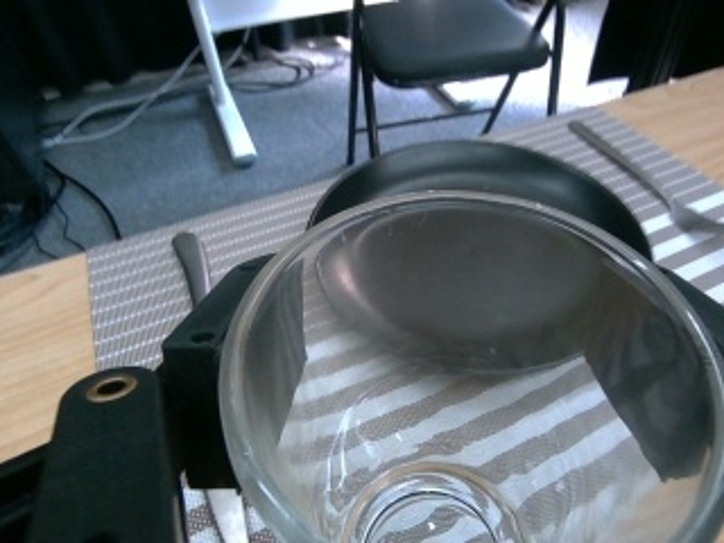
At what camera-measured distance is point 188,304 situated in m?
0.313

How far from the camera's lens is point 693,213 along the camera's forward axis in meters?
0.339

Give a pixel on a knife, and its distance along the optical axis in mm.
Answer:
(193, 265), 328 mm

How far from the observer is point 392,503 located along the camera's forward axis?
0.141 m

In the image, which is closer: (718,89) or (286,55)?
(718,89)

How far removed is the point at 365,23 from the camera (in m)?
1.049

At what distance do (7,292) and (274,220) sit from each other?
176 mm

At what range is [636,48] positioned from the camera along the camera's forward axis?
3.772ft

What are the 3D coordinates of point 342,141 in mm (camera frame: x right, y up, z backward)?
(-58, 409, -1548)

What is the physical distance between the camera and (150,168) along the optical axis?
1.514m

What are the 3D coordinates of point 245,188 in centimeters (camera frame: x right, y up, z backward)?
(-32.8, 23.5, -141.8)

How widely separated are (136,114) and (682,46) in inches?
64.87

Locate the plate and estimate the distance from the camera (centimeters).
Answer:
(464, 170), 36.0 centimeters

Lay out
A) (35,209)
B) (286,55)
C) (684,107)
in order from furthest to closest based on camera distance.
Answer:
(286,55)
(35,209)
(684,107)

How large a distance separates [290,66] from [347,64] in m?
0.222

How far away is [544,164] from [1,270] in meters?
1.365

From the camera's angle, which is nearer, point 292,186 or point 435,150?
point 435,150

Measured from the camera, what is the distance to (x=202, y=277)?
12.68 inches

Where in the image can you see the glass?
(464, 442)

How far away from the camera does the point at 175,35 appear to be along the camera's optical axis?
182.4cm
